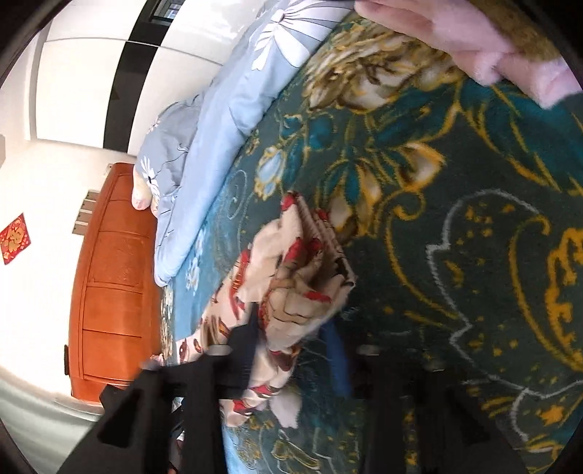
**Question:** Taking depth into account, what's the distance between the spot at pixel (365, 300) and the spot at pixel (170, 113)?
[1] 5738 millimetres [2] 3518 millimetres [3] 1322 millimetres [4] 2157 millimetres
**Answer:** 3

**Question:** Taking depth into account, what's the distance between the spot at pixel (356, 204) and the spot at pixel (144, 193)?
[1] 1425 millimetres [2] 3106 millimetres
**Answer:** 1

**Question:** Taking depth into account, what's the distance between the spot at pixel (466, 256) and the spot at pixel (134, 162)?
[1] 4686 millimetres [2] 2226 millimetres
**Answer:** 2

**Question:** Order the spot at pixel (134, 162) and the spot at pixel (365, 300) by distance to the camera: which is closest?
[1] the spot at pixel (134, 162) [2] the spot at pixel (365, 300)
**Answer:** 2

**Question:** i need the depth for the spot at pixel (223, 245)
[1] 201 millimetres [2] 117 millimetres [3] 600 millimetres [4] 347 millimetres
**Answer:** 4

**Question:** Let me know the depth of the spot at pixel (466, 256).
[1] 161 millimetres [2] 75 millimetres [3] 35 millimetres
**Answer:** 2

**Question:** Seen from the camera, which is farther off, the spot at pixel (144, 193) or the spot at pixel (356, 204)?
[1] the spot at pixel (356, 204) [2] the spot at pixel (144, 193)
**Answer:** 2

